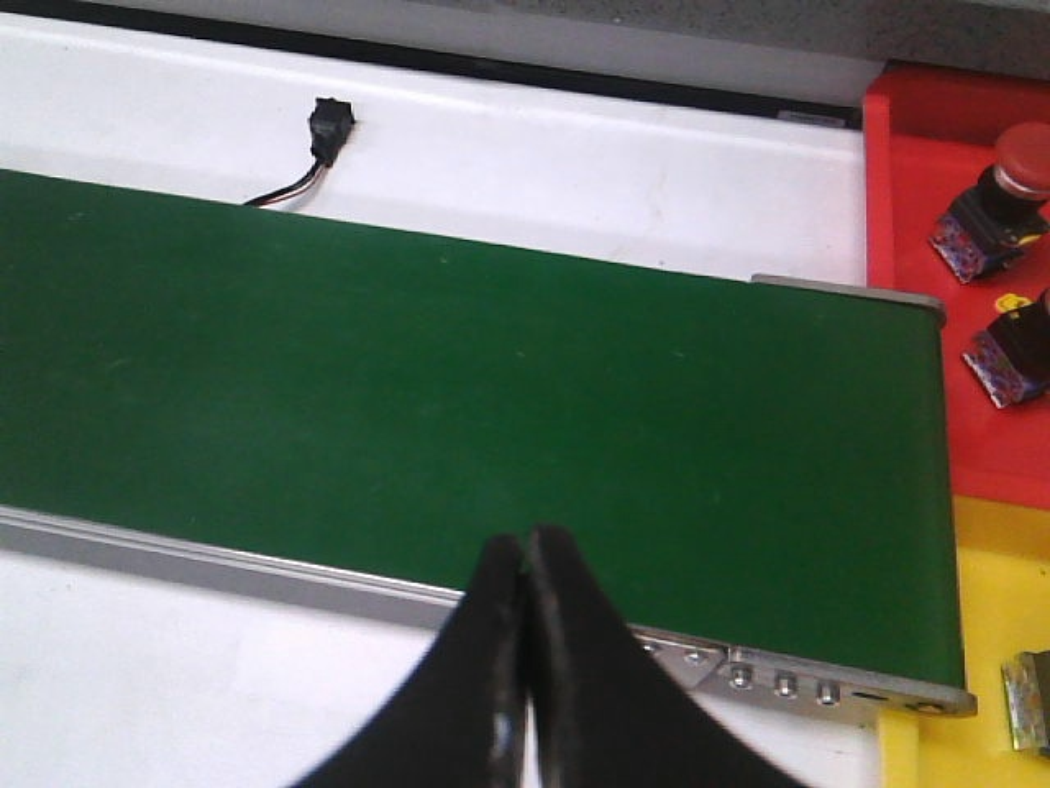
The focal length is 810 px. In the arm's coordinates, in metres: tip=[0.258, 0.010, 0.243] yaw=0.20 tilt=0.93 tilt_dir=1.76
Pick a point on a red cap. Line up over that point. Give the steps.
Red cap: pixel (1022, 146)
Where the gripper would land: (536, 758)
Error right in the image ≈ 0.220 m
Error up in the image ≈ 0.241 m
Image right, in the arm's axes = (cos(yaw), sin(yaw)) = (cos(0.20), sin(0.20)) = (0.980, 0.199)
Image up, in the arm's axes = (-sin(yaw), cos(yaw)) = (-0.199, 0.980)
Move = error right × image right + error up × image up = 0.220 × (0.980, 0.199) + 0.241 × (-0.199, 0.980) = (0.168, 0.280) m
New position = tip + move = (0.258, 0.010) + (0.168, 0.280) = (0.426, 0.290) m
Distance to move = √(0.168² + 0.280²) = 0.327 m
Lined up already (within 0.02 m)? 0.327 ≥ 0.02, so no
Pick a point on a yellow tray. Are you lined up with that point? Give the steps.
Yellow tray: pixel (1004, 540)
Where the gripper would land: (536, 758)
Error right in the image ≈ 0.199 m
Error up in the image ≈ 0.088 m
Image right, in the arm's axes = (cos(yaw), sin(yaw)) = (cos(0.20), sin(0.20)) = (0.980, 0.199)
Image up, in the arm's axes = (-sin(yaw), cos(yaw)) = (-0.199, 0.980)
Move = error right × image right + error up × image up = 0.199 × (0.980, 0.199) + 0.088 × (-0.199, 0.980) = (0.178, 0.126) m
New position = tip + move = (0.258, 0.010) + (0.178, 0.126) = (0.436, 0.136) m
Distance to move = √(0.178² + 0.126²) = 0.218 m
Lined up (within 0.02 m)? 0.218 ≥ 0.02, so no
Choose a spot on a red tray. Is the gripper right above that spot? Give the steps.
Red tray: pixel (935, 122)
Where the gripper would land: (536, 758)
Error right in the image ≈ 0.229 m
Error up in the image ≈ 0.325 m
Image right, in the arm's axes = (cos(yaw), sin(yaw)) = (cos(0.20), sin(0.20)) = (0.980, 0.199)
Image up, in the arm's axes = (-sin(yaw), cos(yaw)) = (-0.199, 0.980)
Move = error right × image right + error up × image up = 0.229 × (0.980, 0.199) + 0.325 × (-0.199, 0.980) = (0.160, 0.364) m
New position = tip + move = (0.258, 0.010) + (0.160, 0.364) = (0.418, 0.374) m
Distance to move = √(0.160² + 0.364²) = 0.398 m
Lined up (within 0.02 m)? 0.398 ≥ 0.02, so no
